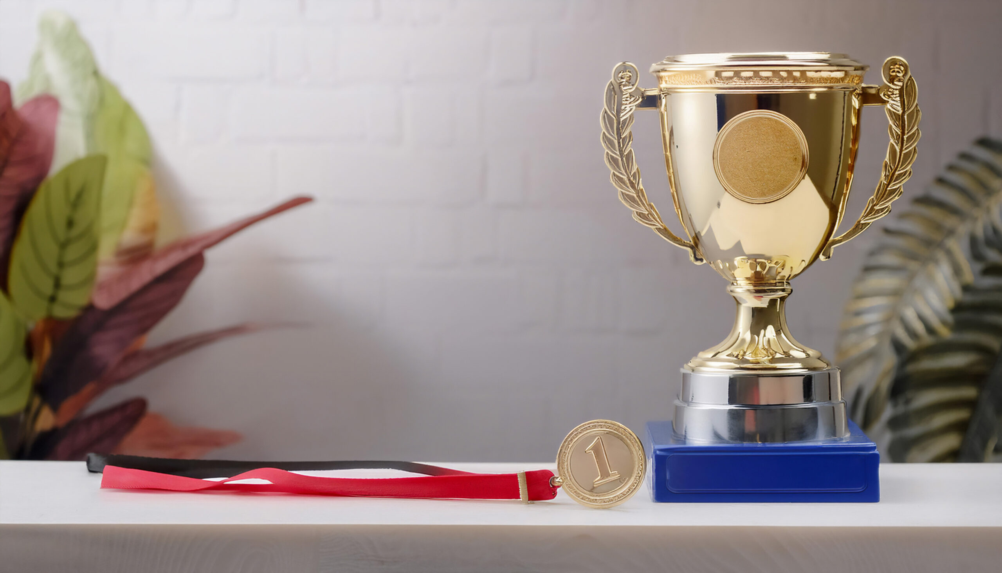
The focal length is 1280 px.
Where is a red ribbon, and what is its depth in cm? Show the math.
Position in the image: (346, 486)
Edges: (101, 478), (554, 486)
Span in pixels = √((554 − 101)² + (486 − 478)²) = 453 px
True span ≈ 26.0 cm
Depth = focal length × true span / span in pixels = 1280 × 26.0 / 453 = 73.5 cm
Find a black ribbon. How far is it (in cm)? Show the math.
Position in the image: (247, 466)
Edges: (87, 463), (466, 472)
Span in pixels = √((466 − 87)² + (472 − 463)²) = 379 px
True span ≈ 22.9 cm
Depth = focal length × true span / span in pixels = 1280 × 22.9 / 379 = 77.3 cm
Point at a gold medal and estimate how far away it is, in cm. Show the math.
Position in the image: (600, 464)
Edges: (553, 481), (642, 449)
Span in pixels = √((642 − 553)² + (481 − 449)²) = 95 px
True span ≈ 5.3 cm
Depth = focal length × true span / span in pixels = 1280 × 5.3 / 95 = 71.4 cm
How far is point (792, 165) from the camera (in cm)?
73.6
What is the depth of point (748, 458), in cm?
72.5
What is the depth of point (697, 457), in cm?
72.6
